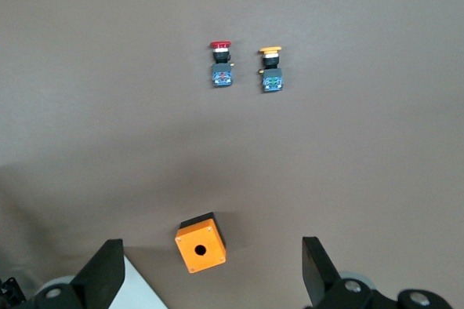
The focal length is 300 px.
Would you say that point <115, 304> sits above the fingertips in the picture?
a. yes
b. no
b
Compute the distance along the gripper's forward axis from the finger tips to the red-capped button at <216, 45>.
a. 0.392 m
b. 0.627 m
a
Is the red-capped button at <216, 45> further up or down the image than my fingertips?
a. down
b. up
b
